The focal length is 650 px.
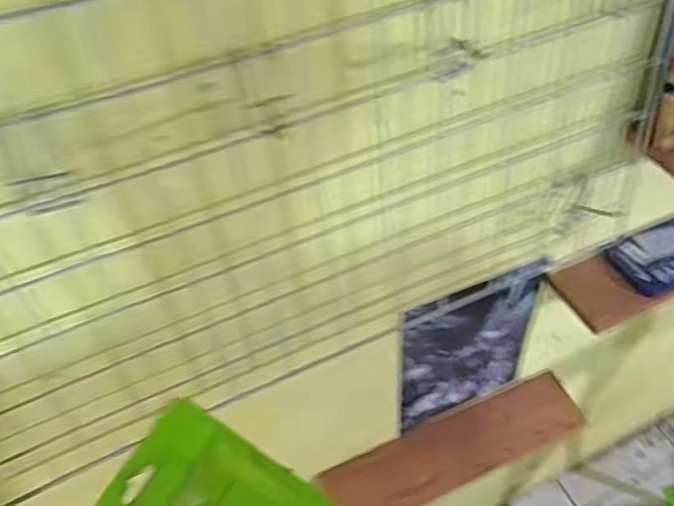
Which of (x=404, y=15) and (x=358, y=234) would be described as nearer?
(x=404, y=15)

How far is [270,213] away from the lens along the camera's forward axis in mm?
544

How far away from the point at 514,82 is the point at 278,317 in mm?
308

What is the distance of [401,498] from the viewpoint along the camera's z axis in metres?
0.93

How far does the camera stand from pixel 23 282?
484 millimetres

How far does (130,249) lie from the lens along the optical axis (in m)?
0.50

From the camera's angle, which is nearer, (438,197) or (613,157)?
(438,197)

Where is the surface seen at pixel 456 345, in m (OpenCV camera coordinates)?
(0.153, 0.118, 0.825)

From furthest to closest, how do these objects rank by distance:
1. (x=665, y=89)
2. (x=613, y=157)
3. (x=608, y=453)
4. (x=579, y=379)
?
1. (x=608, y=453)
2. (x=579, y=379)
3. (x=613, y=157)
4. (x=665, y=89)

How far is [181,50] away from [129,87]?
4.0 cm

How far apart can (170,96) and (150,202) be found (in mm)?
84

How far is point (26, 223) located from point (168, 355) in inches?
7.53

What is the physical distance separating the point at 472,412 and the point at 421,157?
50.7cm

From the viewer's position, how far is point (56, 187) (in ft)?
1.38

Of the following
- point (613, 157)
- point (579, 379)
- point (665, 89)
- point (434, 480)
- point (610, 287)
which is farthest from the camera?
point (579, 379)

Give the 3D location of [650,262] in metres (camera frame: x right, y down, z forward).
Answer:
(0.392, 0.012, 0.789)

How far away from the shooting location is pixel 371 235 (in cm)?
61.1

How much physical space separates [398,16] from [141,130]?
19.8 centimetres

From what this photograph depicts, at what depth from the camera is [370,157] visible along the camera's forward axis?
544mm

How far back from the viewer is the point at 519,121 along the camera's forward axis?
1.885 feet

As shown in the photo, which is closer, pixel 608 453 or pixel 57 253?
pixel 57 253

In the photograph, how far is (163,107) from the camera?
0.43 m

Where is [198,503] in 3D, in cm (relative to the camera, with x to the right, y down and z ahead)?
(-8.4, 15.4, 40.3)
